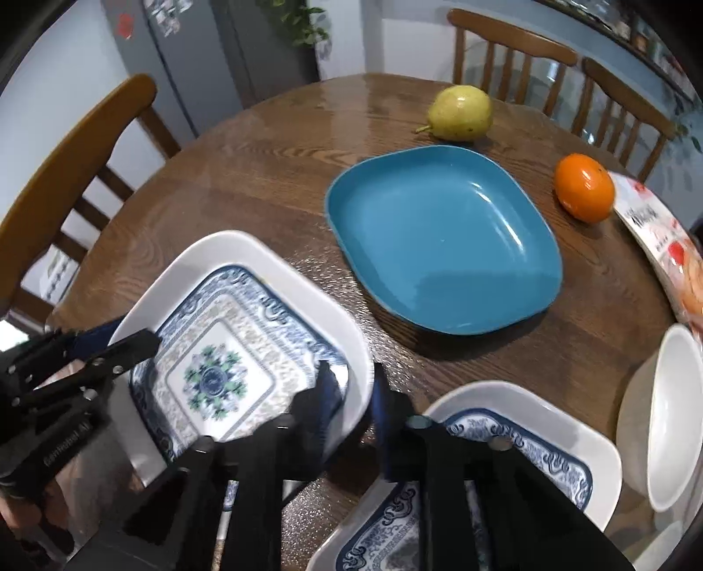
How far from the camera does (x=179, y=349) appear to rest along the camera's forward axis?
148 mm

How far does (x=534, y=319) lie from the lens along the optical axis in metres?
0.141

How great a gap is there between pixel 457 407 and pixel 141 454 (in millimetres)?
196

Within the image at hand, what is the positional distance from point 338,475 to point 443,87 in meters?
0.463

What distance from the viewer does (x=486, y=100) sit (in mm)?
172

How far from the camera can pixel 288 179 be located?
0.211 metres

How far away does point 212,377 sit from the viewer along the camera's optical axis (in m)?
0.139

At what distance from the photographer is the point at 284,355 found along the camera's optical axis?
0.140 metres

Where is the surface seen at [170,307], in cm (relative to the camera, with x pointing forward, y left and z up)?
(15.7, 12.3, -0.5)

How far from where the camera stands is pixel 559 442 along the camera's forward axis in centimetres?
10.0

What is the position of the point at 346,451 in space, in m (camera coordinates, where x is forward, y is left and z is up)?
(0.121, 0.001, -0.075)

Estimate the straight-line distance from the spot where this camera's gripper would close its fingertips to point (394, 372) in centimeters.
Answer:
2.4

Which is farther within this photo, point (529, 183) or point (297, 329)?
point (529, 183)

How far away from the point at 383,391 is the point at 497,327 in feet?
0.203

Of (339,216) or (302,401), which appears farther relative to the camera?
(339,216)

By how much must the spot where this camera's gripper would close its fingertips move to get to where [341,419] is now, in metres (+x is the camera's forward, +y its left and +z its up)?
(-0.006, 0.005, -0.021)

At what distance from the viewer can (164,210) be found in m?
0.220

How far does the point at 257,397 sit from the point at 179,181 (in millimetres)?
257

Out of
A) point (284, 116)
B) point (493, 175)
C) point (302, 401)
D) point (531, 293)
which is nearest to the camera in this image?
point (302, 401)

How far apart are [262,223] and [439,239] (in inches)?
5.02

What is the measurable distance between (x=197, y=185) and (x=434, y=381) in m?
0.274

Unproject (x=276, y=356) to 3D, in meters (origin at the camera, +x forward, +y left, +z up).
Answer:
(0.141, 0.039, -0.030)

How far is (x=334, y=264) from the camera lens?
17.0cm

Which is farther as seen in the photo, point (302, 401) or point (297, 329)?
point (297, 329)

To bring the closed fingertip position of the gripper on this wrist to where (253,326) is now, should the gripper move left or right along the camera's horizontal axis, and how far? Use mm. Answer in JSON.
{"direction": "left", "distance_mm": 56}

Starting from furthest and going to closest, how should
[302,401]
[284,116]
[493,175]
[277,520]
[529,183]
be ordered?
1. [284,116]
2. [529,183]
3. [493,175]
4. [302,401]
5. [277,520]

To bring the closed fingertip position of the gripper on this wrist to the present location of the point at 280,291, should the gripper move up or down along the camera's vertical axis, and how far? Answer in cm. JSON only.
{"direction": "up", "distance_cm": 4.2}
